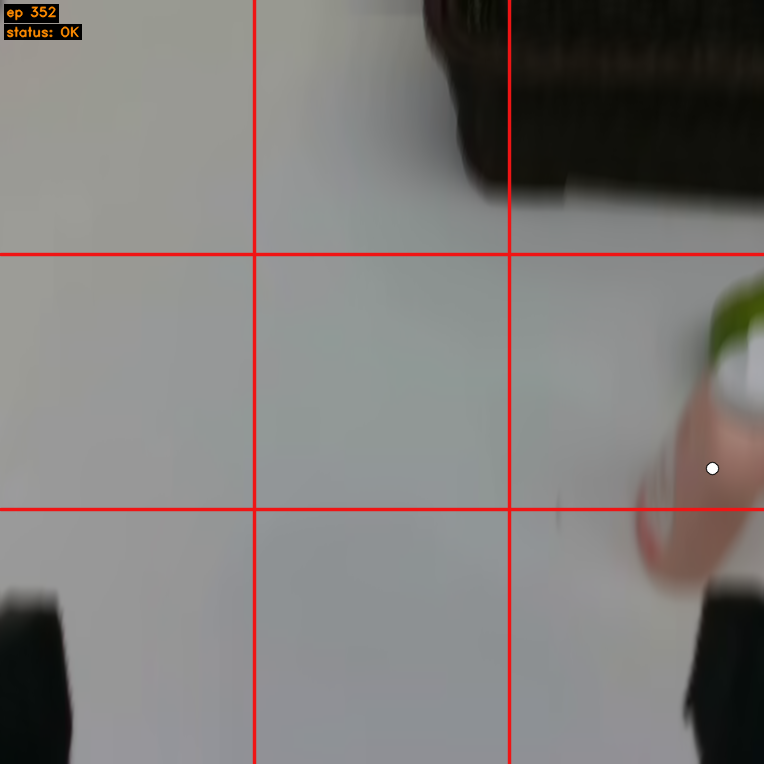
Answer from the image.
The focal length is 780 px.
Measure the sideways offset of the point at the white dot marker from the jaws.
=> right 13.7 centimeters
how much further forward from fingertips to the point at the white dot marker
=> roughly 16.7 centimeters
